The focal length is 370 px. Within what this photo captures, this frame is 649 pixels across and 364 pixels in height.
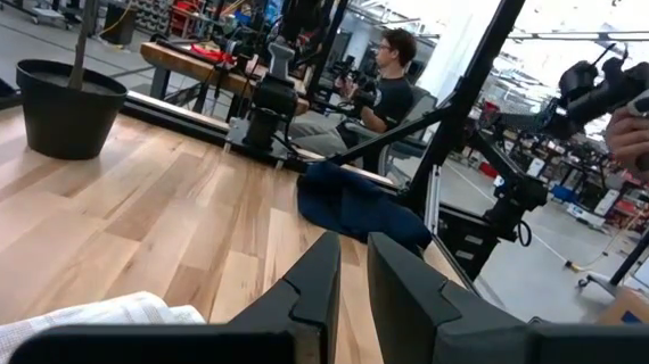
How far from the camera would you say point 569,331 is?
3.5cm

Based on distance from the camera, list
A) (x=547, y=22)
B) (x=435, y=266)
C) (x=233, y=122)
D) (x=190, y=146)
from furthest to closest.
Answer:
(x=547, y=22) > (x=233, y=122) > (x=190, y=146) > (x=435, y=266)

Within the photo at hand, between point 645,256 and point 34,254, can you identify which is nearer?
point 34,254

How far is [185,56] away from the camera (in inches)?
68.42

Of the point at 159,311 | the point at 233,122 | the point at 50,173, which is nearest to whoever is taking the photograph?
the point at 159,311

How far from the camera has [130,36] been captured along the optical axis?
470.1 cm

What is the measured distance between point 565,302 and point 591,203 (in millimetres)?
2359

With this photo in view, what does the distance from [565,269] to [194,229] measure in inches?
182.07

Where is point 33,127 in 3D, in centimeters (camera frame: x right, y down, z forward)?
(-35.7, -6.6, 45.0)

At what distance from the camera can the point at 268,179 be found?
2.220 ft

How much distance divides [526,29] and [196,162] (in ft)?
16.551

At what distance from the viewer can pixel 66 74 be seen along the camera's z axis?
506mm

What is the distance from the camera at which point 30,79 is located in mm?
416

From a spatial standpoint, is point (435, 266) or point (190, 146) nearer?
point (435, 266)

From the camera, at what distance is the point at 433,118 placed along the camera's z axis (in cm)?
76.2

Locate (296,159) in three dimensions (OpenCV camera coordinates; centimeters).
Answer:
(-5.8, -4.6, 76.5)

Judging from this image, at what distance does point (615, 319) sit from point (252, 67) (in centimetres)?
342.0

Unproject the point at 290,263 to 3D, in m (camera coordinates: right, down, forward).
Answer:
(-0.041, 0.099, 0.449)

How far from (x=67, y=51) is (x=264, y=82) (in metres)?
4.499

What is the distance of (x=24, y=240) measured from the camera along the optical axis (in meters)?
0.323

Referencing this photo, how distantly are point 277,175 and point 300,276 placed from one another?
0.639 metres

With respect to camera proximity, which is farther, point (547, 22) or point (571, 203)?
point (571, 203)

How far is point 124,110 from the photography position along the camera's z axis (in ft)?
2.306
